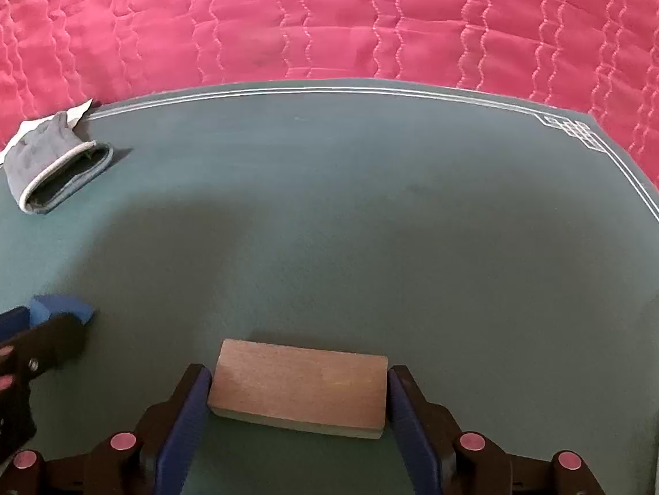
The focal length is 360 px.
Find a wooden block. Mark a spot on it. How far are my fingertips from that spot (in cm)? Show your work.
Where the fingertips would meet: pixel (298, 375), depth ≈ 12.9 cm
Wooden block: pixel (277, 386), depth ≈ 11.6 cm
Ahead = object depth - fingertip depth = 11.6 - 12.9 = -1.3 cm
Right of the fingertips ≈ -0.7 cm
Down from the fingertips ≈ 0.0 cm
Total distance = √(ahead² + right² + down²) = √((-1.3)² + (-0.7)² + 0.0²) = 1.5 cm
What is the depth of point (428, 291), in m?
0.15
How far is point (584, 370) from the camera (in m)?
0.12
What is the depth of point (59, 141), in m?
0.27
